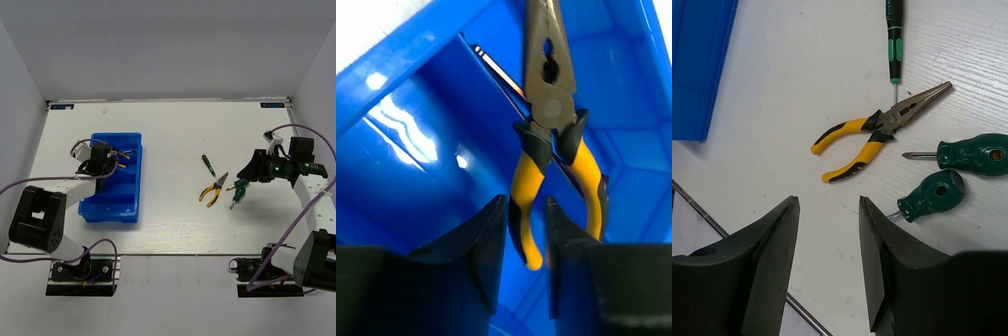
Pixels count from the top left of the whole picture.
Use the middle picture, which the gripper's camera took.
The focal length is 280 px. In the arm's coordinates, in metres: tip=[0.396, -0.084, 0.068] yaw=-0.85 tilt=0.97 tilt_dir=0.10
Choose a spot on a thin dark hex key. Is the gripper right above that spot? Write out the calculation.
Thin dark hex key: at (493, 62)
Where the gripper would land: (480, 187)
Offset right in the image ≈ 0.008 m
Offset up in the image ≈ 0.082 m
Image right, in the arm's axes = (cos(yaw), sin(yaw)) = (cos(-0.85), sin(-0.85)) = (0.660, -0.751)
Image up, in the arm's axes = (-sin(yaw), cos(yaw)) = (0.751, 0.660)
Move = offset right × image right + offset up × image up = 0.008 × (0.660, -0.751) + 0.082 × (0.751, 0.660) = (0.067, 0.048) m
Target = tip + move = (0.396, -0.084) + (0.067, 0.048) = (0.463, -0.036) m
Length of the move = √(0.067² + 0.048²) = 0.082 m
Lined up (within 0.02 m)? 0.082 ≥ 0.02, so no
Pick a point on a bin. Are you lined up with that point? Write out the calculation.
Bin: at (400, 161)
Where the gripper would land: (480, 187)
Offset right in the image ≈ -0.049 m
Offset up in the image ≈ 0.022 m
Image right, in the arm's axes = (cos(yaw), sin(yaw)) = (cos(-0.85), sin(-0.85)) = (0.660, -0.751)
Image up, in the arm's axes = (-sin(yaw), cos(yaw)) = (0.751, 0.660)
Move = offset right × image right + offset up × image up = -0.049 × (0.660, -0.751) + 0.022 × (0.751, 0.660) = (-0.016, 0.051) m
Target = tip + move = (0.396, -0.084) + (-0.016, 0.051) = (0.380, -0.033) m
Length of the move = √((-0.016)² + 0.051²) = 0.053 m
Lined up (within 0.02 m)? 0.053 ≥ 0.02, so no
